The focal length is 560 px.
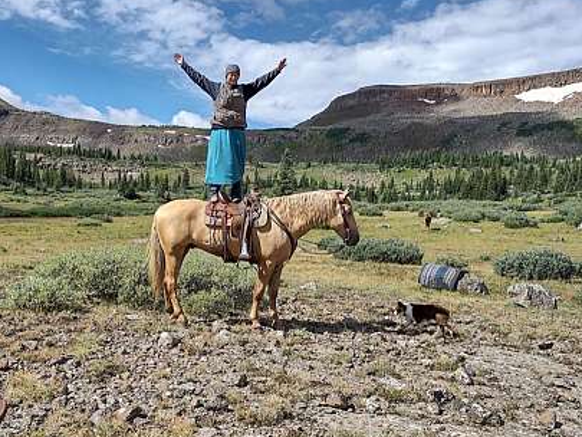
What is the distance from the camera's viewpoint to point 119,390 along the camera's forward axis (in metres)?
6.15

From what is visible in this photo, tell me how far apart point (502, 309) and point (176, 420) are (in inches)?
396

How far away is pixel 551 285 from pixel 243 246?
12.9 metres

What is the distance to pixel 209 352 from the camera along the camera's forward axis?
775cm

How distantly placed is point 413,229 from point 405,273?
22.5 metres

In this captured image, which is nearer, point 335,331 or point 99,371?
point 99,371

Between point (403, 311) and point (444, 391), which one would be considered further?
point (403, 311)

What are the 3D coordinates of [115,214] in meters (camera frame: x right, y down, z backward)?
(-18.33, -0.38, -57.47)

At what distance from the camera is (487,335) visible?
10723 millimetres

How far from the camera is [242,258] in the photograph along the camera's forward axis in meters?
9.22

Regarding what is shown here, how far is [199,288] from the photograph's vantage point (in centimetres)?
1190

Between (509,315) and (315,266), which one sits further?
(315,266)

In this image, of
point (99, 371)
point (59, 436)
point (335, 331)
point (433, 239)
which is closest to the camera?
point (59, 436)

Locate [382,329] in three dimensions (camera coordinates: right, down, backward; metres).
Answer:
(1.68, 2.05, -10.45)

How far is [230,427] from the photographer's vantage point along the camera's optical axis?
17.8 ft

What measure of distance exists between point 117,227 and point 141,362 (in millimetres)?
34415

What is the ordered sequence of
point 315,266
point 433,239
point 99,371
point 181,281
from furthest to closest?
point 433,239 > point 315,266 > point 181,281 > point 99,371

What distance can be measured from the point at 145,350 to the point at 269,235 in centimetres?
280

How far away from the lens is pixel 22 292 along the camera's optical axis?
9.90m

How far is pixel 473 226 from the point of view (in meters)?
42.7

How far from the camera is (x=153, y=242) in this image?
9.75m

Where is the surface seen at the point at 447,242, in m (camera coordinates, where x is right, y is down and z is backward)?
(8.94, 1.37, -33.07)

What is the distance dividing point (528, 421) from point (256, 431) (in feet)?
10.2
